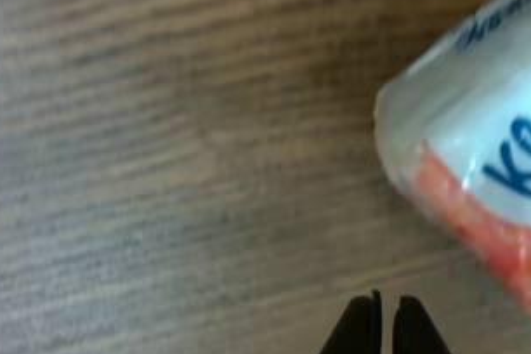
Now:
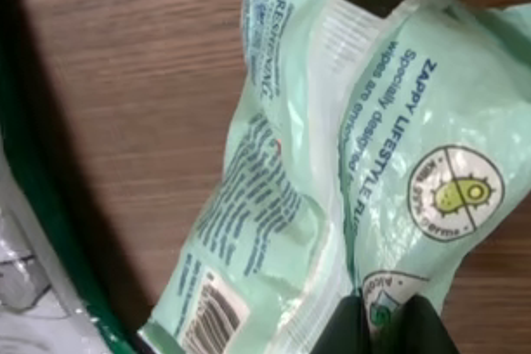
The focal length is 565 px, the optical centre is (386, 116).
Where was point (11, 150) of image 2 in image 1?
out of view
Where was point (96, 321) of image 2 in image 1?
out of view
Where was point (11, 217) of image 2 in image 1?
out of view
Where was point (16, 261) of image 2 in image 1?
out of view
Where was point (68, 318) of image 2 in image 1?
out of view
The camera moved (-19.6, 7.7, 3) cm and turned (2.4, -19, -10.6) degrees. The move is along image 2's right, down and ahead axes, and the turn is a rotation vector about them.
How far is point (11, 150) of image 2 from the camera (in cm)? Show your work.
Match in image 1: out of view, so can't triangulate
Depth by eye ≈ 15.4 cm
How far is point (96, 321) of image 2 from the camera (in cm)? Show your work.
Match in image 1: out of view, so can't triangulate
Depth by eye ≈ 17.3 cm
